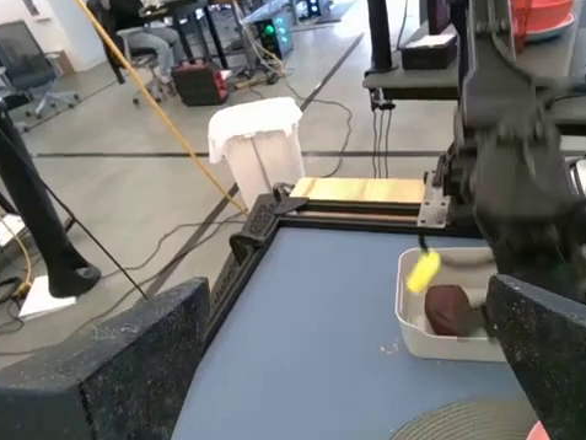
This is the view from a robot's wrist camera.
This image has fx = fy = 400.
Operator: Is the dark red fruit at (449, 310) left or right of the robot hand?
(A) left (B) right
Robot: (B) right
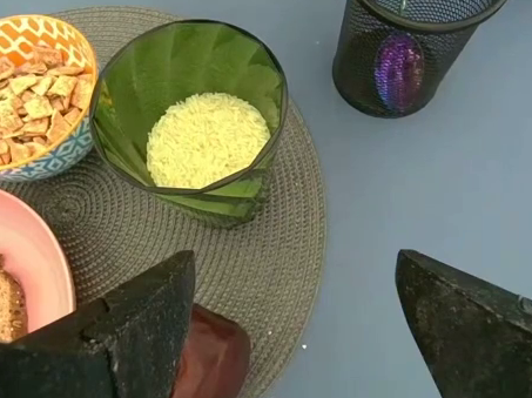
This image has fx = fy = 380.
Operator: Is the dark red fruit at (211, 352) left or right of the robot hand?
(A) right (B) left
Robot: (B) left
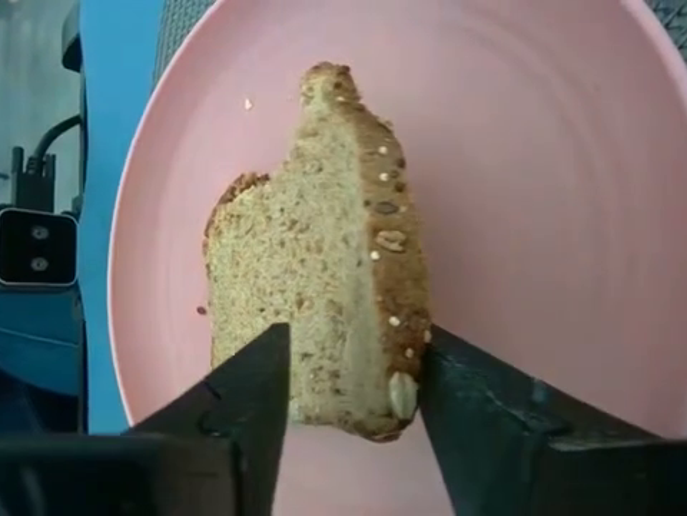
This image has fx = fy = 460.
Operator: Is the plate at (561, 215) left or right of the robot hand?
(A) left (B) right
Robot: (B) right
